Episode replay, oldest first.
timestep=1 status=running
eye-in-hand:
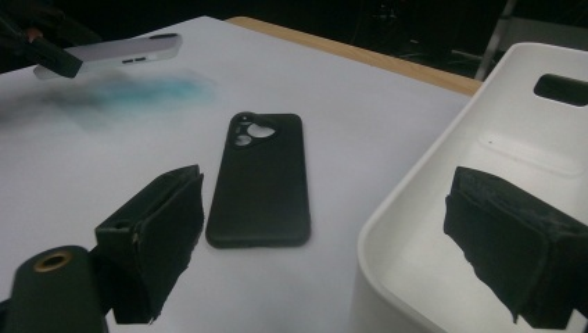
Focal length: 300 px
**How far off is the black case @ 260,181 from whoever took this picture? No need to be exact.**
256mm.

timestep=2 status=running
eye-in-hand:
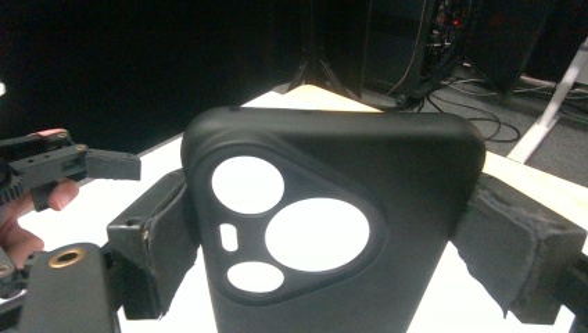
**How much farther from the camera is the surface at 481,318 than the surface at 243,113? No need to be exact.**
183mm.

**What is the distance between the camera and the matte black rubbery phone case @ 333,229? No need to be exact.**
79mm.

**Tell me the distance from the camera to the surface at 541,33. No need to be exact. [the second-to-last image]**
1304mm.

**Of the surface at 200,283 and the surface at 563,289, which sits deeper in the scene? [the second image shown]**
The surface at 200,283.

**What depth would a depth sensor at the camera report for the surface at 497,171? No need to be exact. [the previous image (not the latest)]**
265mm.

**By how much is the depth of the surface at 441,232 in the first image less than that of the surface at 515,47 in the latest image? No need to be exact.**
1161mm.

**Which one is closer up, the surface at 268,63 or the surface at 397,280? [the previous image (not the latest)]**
The surface at 397,280.

